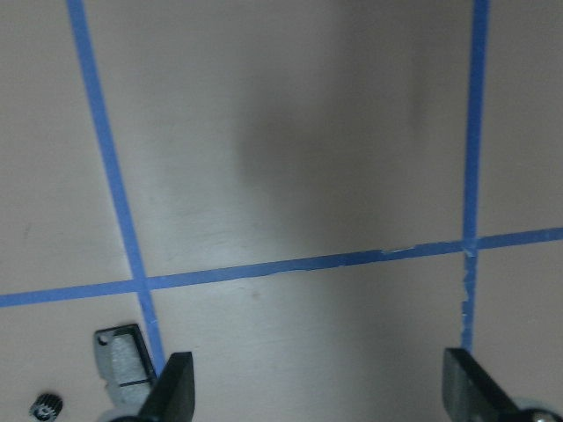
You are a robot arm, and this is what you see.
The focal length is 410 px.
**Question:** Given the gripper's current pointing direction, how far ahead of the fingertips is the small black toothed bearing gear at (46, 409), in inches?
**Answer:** Counting only the direction the gripper points, the small black toothed bearing gear at (46, 409) is ahead of the jaw tips by 6 in.

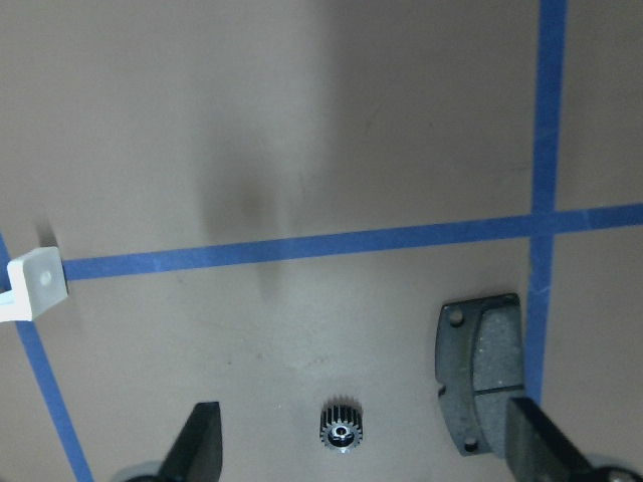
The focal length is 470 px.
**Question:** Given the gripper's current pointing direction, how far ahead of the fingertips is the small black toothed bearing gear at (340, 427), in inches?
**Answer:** Counting only the direction the gripper points, the small black toothed bearing gear at (340, 427) is ahead of the jaw tips by 3 in.

